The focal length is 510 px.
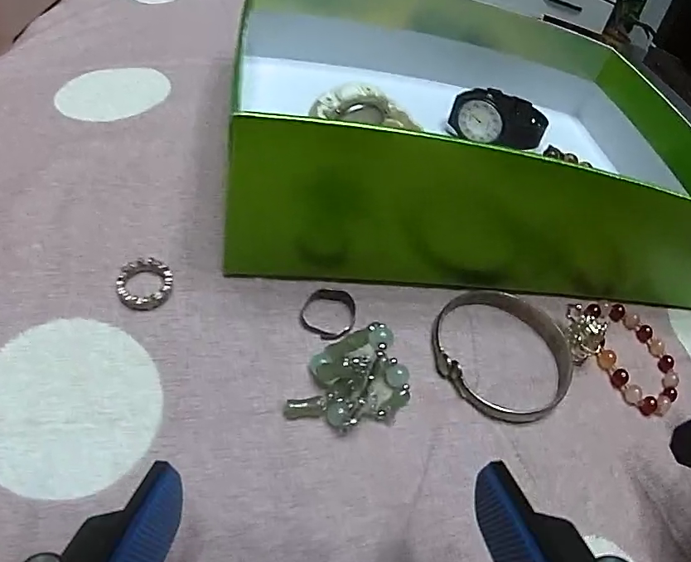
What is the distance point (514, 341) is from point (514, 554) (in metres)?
0.131

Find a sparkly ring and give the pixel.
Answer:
[124,287]

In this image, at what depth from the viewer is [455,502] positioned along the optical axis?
0.154 metres

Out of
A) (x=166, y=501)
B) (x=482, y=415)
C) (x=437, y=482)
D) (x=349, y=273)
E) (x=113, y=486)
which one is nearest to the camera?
(x=166, y=501)

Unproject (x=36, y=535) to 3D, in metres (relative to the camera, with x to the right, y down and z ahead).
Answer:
(-0.092, 0.073, 0.116)

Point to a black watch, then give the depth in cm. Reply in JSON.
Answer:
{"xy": [497, 117], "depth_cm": 28.3}

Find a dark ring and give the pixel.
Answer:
(350, 310)

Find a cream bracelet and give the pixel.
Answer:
[360,104]

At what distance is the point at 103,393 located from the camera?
15.3 cm

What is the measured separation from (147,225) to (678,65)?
3.035 meters

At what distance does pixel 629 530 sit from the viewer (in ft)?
0.516

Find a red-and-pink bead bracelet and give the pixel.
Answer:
(619,378)

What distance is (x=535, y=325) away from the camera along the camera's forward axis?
21.4cm

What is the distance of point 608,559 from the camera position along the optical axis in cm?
7.1

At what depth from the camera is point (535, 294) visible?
22.8cm

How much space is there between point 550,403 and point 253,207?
0.137 metres

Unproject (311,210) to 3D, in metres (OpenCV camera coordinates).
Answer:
(-0.012, -0.025, 0.176)

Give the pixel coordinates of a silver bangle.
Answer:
(526, 411)

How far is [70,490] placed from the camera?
128 millimetres

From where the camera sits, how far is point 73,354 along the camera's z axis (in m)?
0.159

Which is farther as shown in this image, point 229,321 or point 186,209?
point 186,209

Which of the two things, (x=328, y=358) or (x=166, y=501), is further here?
(x=328, y=358)

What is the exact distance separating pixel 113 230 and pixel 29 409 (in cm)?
8.7
